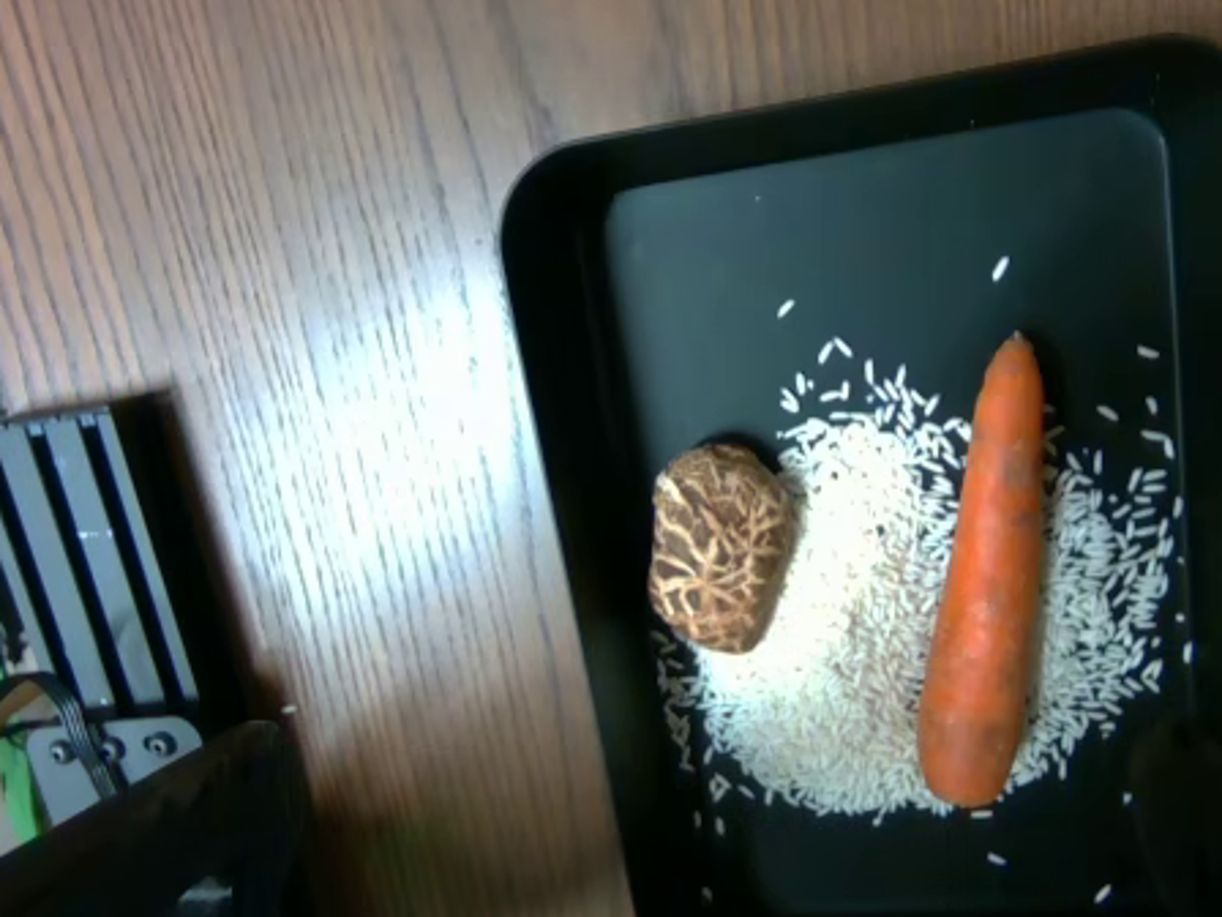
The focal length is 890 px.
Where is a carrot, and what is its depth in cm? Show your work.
Pixel: (980, 650)
Endpoints: (962, 806), (1016, 337)
Size in pixels = √((1016 − 962)² + (806 − 337)²) = 472 px
Physical size ≈ 13.7 cm
Depth = focal length × physical size ÷ size in pixels = 890 × 13.7 ÷ 472 = 25.8 cm
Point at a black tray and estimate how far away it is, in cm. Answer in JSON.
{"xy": [1078, 165], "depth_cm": 23.9}
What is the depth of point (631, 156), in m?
0.23
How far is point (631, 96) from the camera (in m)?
0.25
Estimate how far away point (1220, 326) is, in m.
0.23
